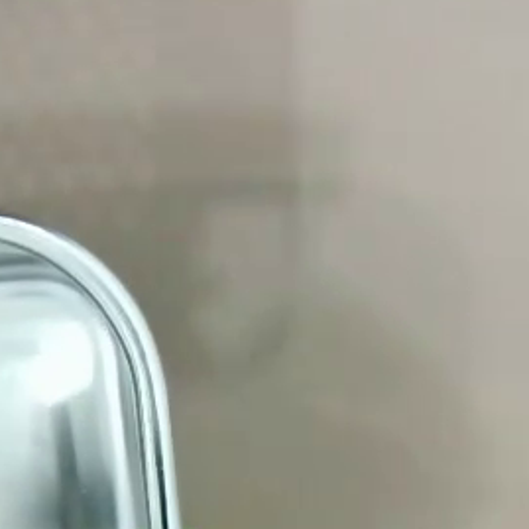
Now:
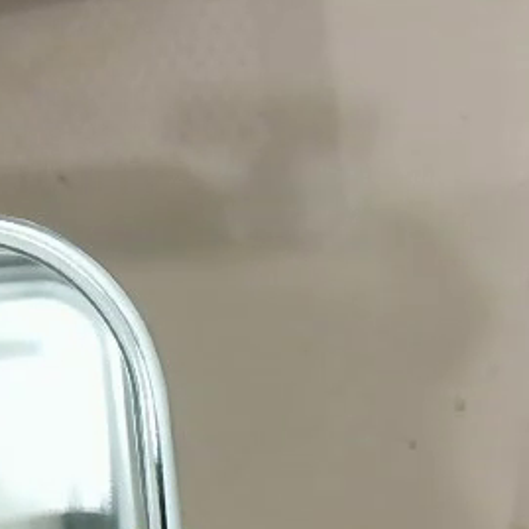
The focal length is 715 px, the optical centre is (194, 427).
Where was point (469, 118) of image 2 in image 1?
out of view
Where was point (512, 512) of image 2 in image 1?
out of view
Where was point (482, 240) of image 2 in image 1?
out of view
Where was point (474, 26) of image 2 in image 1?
out of view
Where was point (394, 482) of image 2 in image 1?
out of view
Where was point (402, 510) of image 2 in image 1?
out of view
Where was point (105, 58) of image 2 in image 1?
out of view
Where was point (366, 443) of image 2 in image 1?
out of view
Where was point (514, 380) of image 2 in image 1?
out of view
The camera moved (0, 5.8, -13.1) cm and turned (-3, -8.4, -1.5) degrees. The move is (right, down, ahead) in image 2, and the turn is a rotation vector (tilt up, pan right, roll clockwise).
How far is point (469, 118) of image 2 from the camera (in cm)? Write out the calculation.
Match in image 1: out of view, so can't triangulate
Depth ≈ 26.1 cm
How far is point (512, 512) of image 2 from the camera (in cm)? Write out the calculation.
Match in image 1: out of view, so can't triangulate
Depth ≈ 29.6 cm
